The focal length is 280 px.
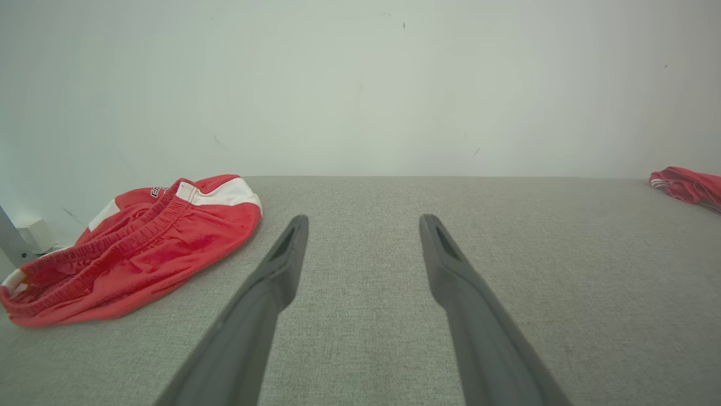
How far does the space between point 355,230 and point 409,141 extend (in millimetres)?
376

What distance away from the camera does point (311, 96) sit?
0.598 m

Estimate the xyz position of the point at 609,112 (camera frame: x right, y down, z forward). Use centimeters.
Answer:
(55.4, -20.3, 60.4)

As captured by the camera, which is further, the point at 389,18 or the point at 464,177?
the point at 389,18

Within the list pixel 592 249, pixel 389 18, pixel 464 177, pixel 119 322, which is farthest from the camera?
pixel 389 18

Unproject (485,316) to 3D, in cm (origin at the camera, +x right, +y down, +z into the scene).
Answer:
(3.1, 2.8, 6.6)

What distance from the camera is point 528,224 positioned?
331mm

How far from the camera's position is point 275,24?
21.44 inches

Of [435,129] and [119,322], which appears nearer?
[119,322]

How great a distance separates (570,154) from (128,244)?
83.0 cm

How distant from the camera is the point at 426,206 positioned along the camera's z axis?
1.222 feet

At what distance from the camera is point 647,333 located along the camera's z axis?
206 millimetres

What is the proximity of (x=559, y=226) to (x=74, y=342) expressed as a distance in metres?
0.495

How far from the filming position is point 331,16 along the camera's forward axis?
21.22 inches

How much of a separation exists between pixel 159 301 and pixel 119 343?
0.042 meters

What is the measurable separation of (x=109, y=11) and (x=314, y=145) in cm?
47.6

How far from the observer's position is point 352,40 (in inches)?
21.84

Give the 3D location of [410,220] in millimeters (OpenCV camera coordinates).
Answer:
(61, 22, 341)

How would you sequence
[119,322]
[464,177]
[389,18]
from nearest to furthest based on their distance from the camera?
[119,322] < [464,177] < [389,18]

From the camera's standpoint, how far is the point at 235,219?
1.013 ft

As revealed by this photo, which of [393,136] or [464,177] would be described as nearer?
[464,177]

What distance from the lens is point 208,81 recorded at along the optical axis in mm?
585

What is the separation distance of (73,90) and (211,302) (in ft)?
2.284
